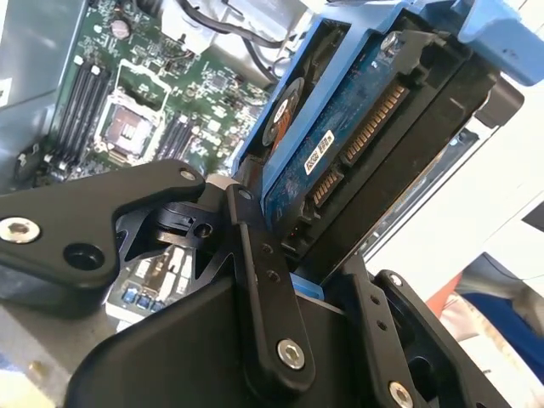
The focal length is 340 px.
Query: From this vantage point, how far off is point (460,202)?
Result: about 55.0 cm
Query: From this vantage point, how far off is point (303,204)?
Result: about 11.0 cm
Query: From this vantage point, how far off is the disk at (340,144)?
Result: about 10.3 cm
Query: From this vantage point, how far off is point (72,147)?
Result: about 47.0 cm
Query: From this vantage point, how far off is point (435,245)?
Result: about 59.5 cm
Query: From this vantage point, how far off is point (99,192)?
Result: about 8.2 cm
